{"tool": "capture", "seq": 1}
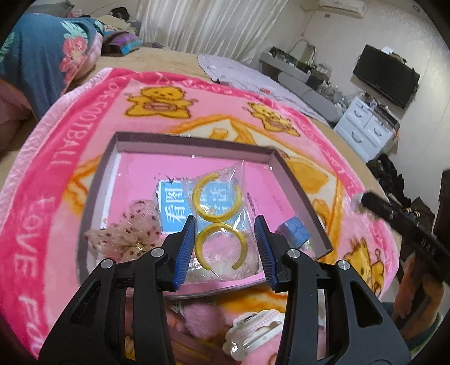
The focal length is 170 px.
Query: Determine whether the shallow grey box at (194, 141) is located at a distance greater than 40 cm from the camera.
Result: no
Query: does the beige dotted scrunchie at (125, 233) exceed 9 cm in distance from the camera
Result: yes
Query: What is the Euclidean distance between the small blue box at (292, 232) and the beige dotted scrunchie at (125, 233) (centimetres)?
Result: about 20 cm
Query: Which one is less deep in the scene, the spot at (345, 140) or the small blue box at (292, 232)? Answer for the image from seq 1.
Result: the small blue box at (292, 232)
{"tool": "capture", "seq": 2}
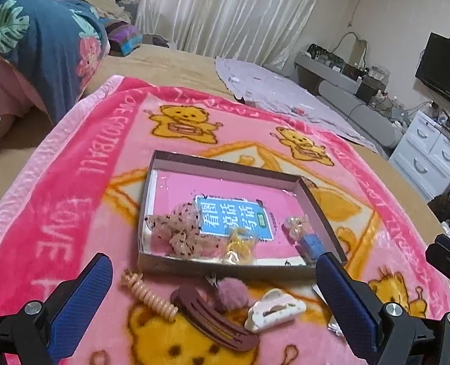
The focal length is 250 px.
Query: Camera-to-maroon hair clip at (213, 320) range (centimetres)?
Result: about 24 cm
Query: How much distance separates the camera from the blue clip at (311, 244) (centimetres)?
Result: about 36 cm
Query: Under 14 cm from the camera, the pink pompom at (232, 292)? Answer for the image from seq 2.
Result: no
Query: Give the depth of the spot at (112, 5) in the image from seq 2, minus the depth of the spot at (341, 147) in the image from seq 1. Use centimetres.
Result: 99 cm
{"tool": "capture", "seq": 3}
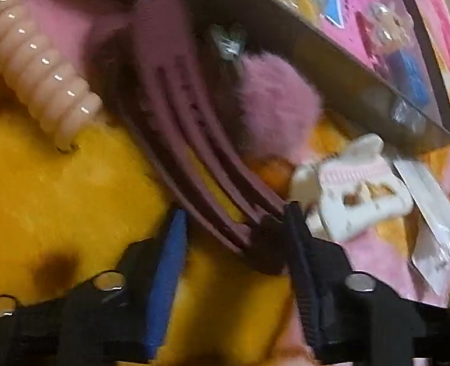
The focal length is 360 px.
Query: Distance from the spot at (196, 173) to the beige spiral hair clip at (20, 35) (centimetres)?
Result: about 6 cm
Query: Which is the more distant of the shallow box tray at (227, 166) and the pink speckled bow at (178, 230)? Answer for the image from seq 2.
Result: the shallow box tray
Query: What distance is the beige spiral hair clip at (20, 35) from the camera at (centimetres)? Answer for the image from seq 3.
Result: about 8 cm
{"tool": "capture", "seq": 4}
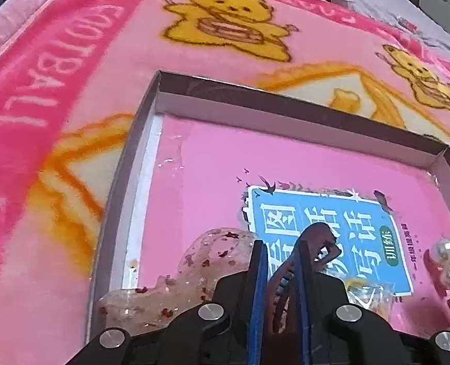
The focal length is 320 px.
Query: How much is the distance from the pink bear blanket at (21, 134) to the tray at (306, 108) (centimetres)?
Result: about 23 cm
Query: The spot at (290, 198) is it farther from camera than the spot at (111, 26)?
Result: no
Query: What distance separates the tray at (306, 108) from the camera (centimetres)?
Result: about 25 cm
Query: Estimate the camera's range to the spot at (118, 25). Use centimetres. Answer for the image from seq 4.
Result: about 32 cm
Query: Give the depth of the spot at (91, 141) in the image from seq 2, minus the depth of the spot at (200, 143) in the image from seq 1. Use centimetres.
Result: 16 cm
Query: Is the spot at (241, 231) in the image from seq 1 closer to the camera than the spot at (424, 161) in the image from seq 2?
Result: yes
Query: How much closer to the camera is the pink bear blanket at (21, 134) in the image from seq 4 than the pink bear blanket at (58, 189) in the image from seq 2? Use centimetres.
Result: 12 cm
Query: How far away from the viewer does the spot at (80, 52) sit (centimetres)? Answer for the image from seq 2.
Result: about 43 cm
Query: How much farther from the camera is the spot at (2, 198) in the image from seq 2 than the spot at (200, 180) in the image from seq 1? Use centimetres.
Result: 13 cm
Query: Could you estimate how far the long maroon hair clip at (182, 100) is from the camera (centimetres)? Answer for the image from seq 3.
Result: about 11 cm
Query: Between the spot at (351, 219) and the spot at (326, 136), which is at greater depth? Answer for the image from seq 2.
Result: the spot at (326, 136)
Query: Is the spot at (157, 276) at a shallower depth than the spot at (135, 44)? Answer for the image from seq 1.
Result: yes
